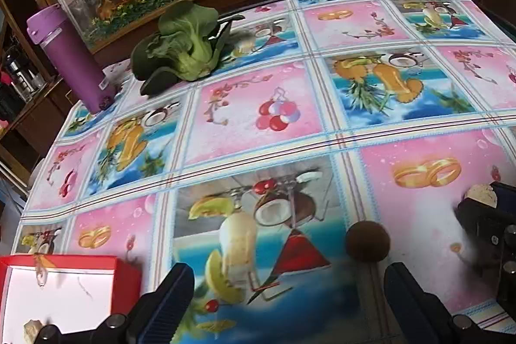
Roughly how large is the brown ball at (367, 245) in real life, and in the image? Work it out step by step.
True size ~ 2.2 cm
Edge pixels: (367, 220), (367, 262)
Size in the image = 262 - 220 = 42 px
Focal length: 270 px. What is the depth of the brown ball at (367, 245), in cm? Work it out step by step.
Depth = focal length * true size / size in the image = 270 * 2.2 / 42 = 14.1 cm
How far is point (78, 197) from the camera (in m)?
0.234
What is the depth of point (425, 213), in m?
0.148
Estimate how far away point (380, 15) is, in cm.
29.9
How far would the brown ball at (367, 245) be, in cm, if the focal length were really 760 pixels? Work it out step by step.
Depth = focal length * true size / size in the image = 760 * 2.2 / 42 = 39.8 cm
